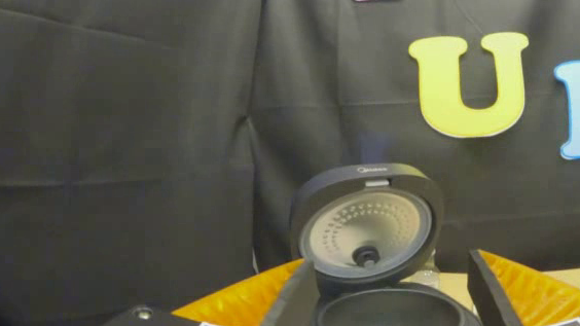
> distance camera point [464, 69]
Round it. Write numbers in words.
seventy-seven centimetres
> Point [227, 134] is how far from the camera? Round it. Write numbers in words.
one hundred nine centimetres
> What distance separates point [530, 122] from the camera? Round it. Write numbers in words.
seventy centimetres
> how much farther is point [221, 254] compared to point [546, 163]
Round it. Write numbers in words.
thirty-five centimetres
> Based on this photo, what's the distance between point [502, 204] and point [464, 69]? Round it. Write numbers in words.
forty-five centimetres
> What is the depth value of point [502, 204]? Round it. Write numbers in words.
seventy-six centimetres
